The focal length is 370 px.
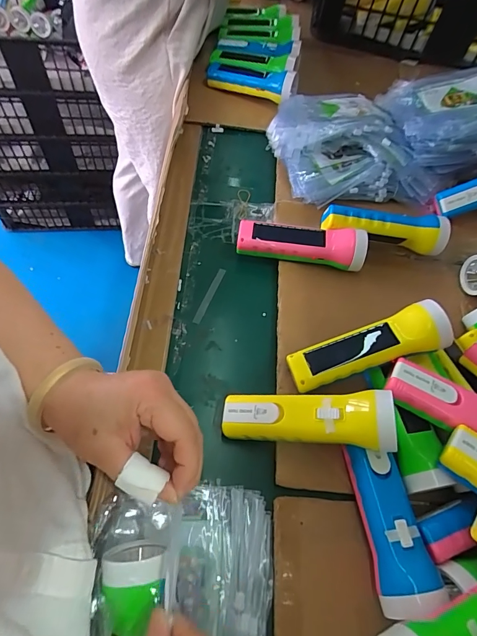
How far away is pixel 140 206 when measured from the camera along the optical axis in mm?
1012

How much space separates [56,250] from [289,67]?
1.130 metres

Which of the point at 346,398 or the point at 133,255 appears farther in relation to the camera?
the point at 133,255

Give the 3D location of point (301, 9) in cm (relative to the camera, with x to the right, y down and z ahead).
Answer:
(13.3, -65.3, 77.6)

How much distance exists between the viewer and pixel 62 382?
27.1cm

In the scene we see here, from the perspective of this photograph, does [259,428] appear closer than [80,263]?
Yes

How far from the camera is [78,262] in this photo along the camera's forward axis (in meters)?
1.452

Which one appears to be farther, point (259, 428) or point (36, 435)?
point (259, 428)

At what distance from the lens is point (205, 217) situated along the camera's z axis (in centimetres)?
53.3

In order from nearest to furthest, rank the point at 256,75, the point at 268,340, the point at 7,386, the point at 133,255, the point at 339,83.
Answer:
the point at 7,386, the point at 268,340, the point at 256,75, the point at 339,83, the point at 133,255

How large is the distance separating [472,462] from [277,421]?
163 millimetres

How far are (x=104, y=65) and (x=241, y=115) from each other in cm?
24.8

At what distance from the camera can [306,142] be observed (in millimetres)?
517

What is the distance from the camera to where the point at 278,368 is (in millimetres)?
413

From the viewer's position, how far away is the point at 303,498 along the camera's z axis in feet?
1.163

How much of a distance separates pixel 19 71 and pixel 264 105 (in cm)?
67.5

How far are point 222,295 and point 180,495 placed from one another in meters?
0.272

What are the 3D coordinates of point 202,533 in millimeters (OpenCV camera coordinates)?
(-32, 196, 333)

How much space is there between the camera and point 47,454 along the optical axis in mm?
288

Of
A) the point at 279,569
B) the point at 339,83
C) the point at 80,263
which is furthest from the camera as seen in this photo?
the point at 80,263

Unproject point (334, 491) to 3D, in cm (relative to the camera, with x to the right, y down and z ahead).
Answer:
(9.4, 16.9, 35.7)

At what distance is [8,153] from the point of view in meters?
1.072

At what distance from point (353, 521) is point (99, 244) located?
51.88 inches
